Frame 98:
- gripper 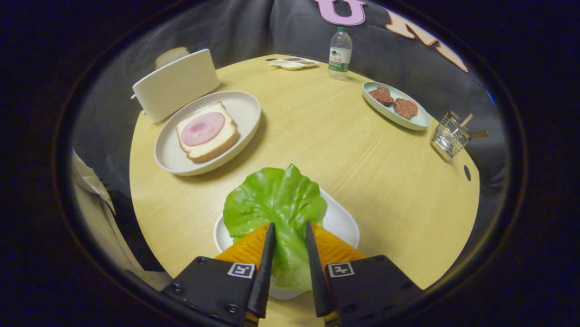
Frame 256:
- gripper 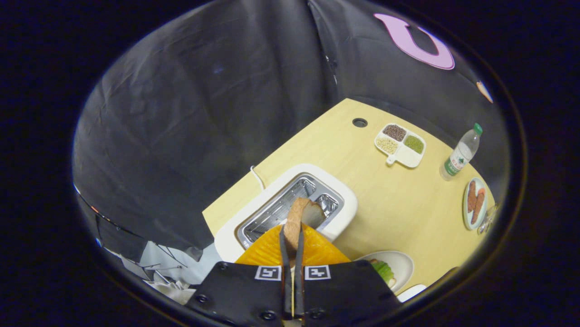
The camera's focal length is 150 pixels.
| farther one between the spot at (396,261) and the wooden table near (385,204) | The wooden table near (385,204). |
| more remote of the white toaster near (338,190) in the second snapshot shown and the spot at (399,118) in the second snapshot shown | The spot at (399,118) in the second snapshot shown. |
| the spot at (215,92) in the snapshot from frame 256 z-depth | 43.5 cm. |
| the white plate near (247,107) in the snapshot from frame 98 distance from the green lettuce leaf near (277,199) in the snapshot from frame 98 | 21.3 cm. |
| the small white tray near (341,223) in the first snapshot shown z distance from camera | 15.6 cm. |
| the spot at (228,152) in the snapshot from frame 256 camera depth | 63.7 cm. |
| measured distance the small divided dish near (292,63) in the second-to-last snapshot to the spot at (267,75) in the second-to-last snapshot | 12.4 cm. |
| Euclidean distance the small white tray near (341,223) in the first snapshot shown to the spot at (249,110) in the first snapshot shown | 25.5 cm. |
